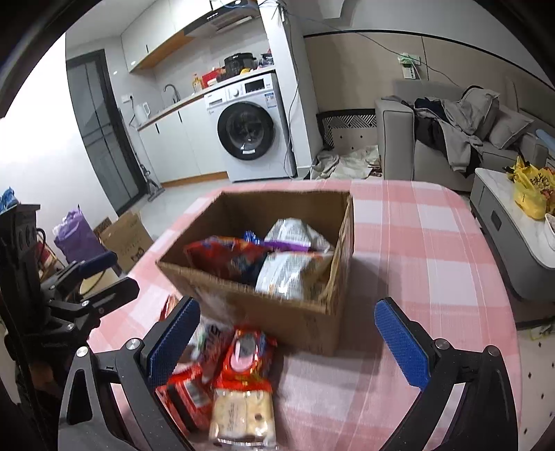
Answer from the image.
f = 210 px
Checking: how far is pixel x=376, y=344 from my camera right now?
around 23.1 cm
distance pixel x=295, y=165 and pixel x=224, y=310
around 184.0 cm
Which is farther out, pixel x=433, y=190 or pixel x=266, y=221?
pixel x=433, y=190
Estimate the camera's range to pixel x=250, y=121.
around 181.0 cm
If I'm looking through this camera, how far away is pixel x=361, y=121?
around 210.9 cm
